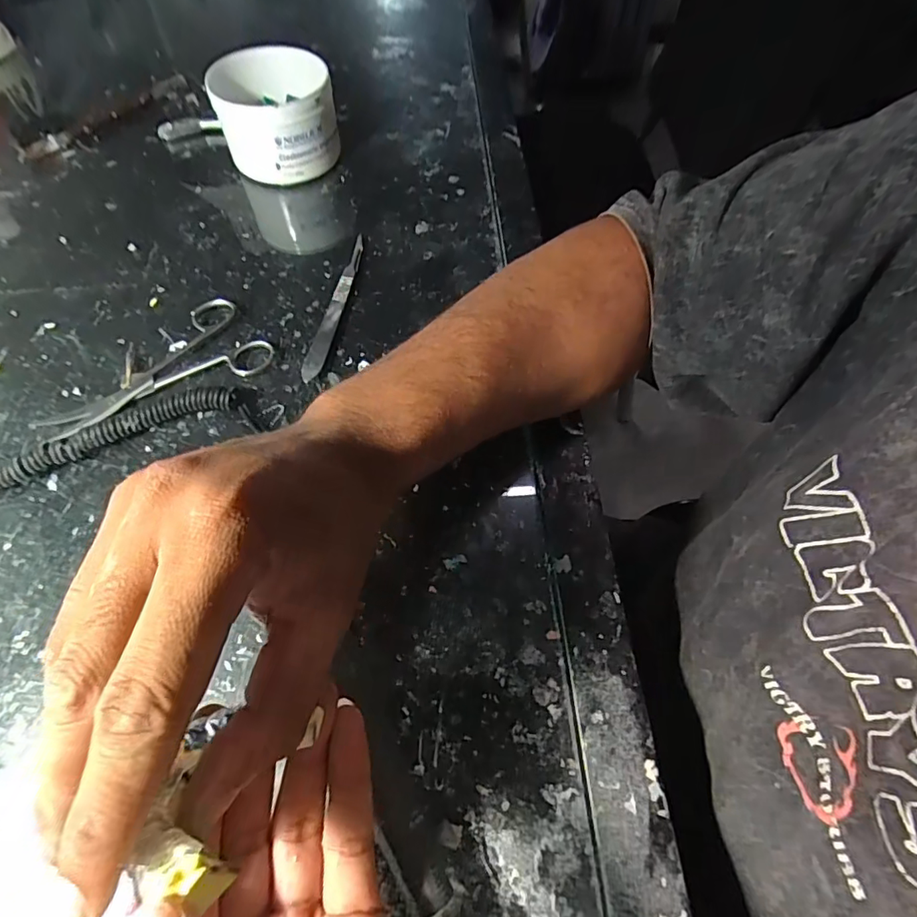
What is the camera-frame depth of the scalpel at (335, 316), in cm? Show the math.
Opposite edges: (363, 244), (304, 383)
True span across the line of sight ≈ 10.4 cm
Apparent span = √((363 − 304)² + (383 − 244)²) = 151 px
Focal length ≈ 510 px
Distance from the camera = focal length × true span / apparent span = 510 × 10.4 / 151 = 35.1 cm
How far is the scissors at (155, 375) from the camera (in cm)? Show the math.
Opposite edges: (31, 425), (272, 344)
True span across the line of sight ≈ 16.0 cm
Apparent span = √((272 − 31)² + (425 − 344)²) = 254 px
Distance from the camera = focal length × true span / apparent span = 510 × 16.0 / 254 = 32.1 cm
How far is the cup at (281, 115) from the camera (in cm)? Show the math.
Opposite edges: (272, 45), (272, 186)
True span across the line of sight ≈ 11.5 cm
Apparent span = 186 − 45 = 141 px
Distance from the camera = focal length × true span / apparent span = 510 × 11.5 / 141 = 41.6 cm
